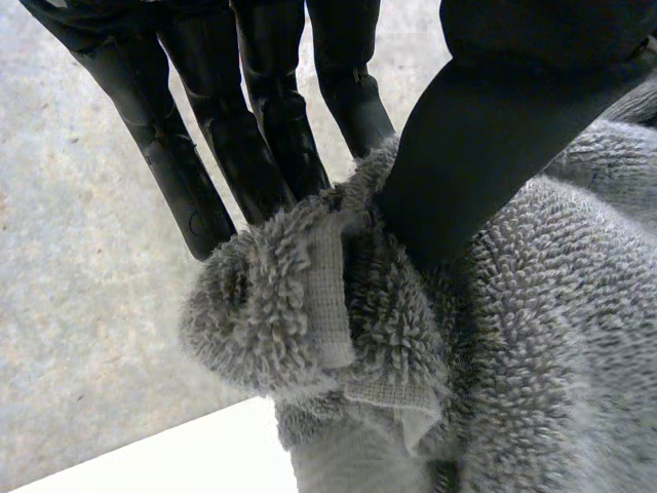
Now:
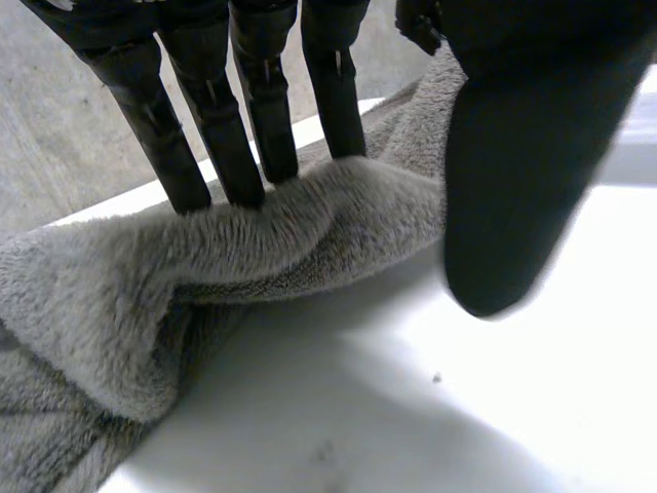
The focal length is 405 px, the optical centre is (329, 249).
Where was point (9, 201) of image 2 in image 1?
[185, 393]
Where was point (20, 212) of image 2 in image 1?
[189, 402]
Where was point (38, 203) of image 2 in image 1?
[205, 396]
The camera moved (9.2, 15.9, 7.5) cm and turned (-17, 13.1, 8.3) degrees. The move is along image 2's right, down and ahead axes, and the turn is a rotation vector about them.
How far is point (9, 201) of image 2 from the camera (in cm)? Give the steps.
Match in image 1: (185, 393)
Lens distortion: small
Without the rotation = (185, 393) rotated by (17, -13.1, -8.3) degrees = (100, 302)
Disparity in y = 302 - 201 = 101 px
Pixels from centre = 302 - 249 = 53 px
Depth = (focal length × move down - pixels from centre × move ahead) / disparity = (405 × 15.9 - 53 × 7.5) / 101 = (6439.5 - 397.5) / 101 = 6042 / 101 = 59.8 cm
